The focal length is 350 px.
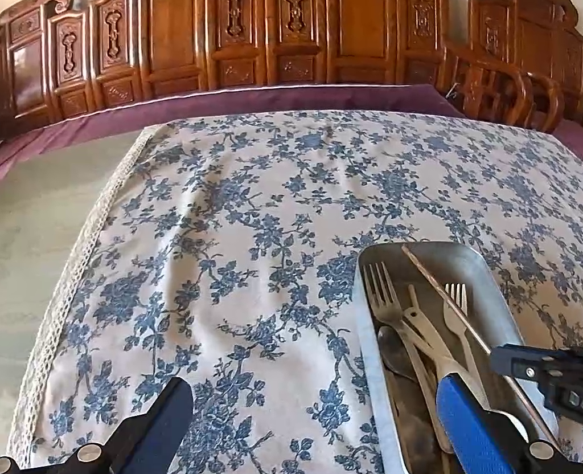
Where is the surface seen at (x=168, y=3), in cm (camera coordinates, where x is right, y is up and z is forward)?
(-47.6, 90.7, 106.6)

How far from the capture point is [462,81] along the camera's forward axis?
1070 mm

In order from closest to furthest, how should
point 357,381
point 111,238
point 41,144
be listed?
point 357,381 → point 111,238 → point 41,144

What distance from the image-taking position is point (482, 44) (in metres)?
1.15

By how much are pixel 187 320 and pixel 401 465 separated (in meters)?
0.22

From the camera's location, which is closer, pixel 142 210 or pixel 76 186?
pixel 142 210

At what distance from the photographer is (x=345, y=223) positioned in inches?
16.11

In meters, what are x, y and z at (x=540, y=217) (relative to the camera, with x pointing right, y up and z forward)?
(0.369, 0.042, 0.428)

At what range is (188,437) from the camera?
0.737 ft

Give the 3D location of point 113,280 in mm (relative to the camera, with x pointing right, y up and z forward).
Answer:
(-197, -42, 349)

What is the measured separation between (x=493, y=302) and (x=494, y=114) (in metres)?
0.88

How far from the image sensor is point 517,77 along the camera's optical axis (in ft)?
2.42

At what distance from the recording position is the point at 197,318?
310 mm

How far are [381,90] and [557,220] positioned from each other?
2.917 feet

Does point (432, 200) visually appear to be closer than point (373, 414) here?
No

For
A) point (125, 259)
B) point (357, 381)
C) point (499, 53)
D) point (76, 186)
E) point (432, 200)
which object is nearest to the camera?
point (357, 381)

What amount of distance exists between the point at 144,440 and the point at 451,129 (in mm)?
740

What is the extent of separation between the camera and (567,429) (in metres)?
0.20

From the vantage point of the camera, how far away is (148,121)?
1027 mm

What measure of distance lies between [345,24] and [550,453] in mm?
1386

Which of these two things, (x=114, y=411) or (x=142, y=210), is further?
(x=142, y=210)

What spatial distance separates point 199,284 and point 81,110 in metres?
1.32

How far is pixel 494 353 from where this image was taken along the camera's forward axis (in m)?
0.20
